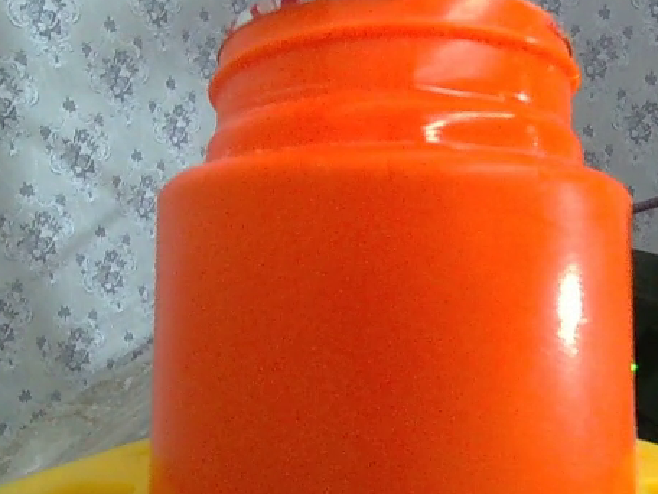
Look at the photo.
Query: I want to know how far the spot at pixel column 566, row 84 is from the camera.
Result: ~0.064m
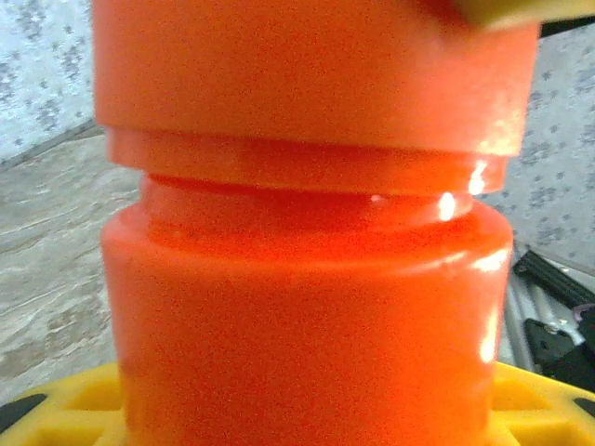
Query: I want to know how far the spot at pixel column 529, row 211 is from the camera.
Result: ~0.659m
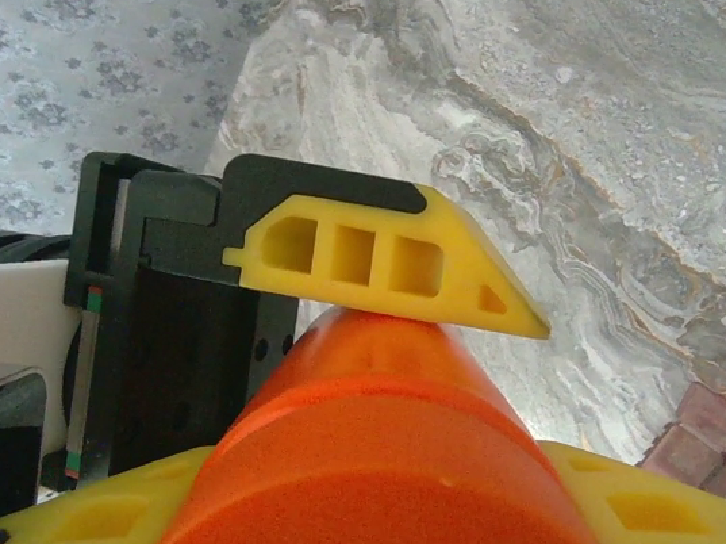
Query: I want to know how far the spot at pixel column 577, row 474 is from the camera.
Result: ~0.077m
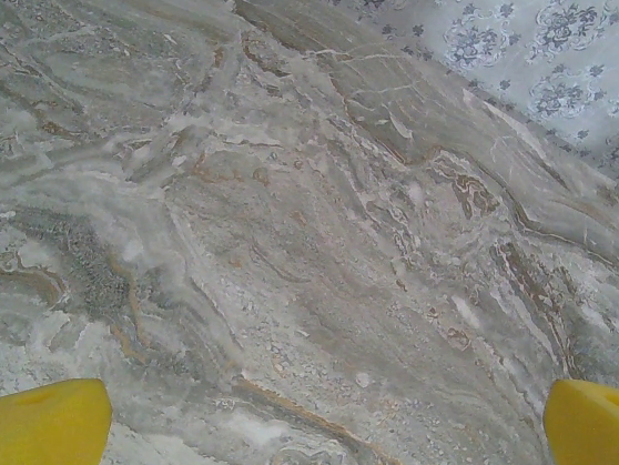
Query: I want to know how far the spot at pixel column 353, row 433 is from the camera.
Result: ~0.287m
